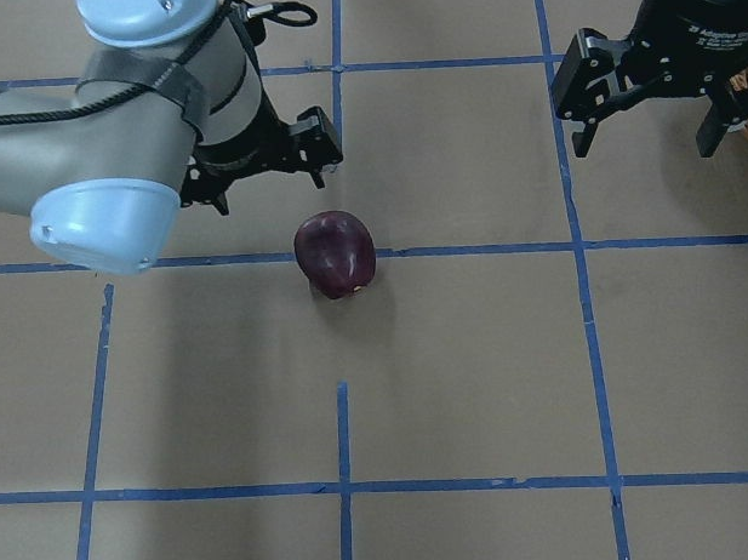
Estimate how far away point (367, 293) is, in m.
0.865
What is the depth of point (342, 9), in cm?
101.9
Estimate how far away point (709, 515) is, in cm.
75.7
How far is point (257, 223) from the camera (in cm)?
90.5
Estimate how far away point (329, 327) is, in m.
0.851
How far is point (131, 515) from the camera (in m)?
0.786
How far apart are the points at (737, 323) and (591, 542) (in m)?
0.267
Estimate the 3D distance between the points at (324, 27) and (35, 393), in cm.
53.0
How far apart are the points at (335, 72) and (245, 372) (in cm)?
37.4
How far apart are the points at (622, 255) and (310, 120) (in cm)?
38.3
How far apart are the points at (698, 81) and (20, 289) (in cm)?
67.5
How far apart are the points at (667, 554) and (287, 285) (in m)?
0.431
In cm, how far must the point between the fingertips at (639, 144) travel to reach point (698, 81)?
8.9
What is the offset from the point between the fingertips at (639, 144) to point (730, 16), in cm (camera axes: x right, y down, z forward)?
-0.6, -5.0, -15.2
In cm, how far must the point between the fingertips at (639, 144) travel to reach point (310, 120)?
25.1
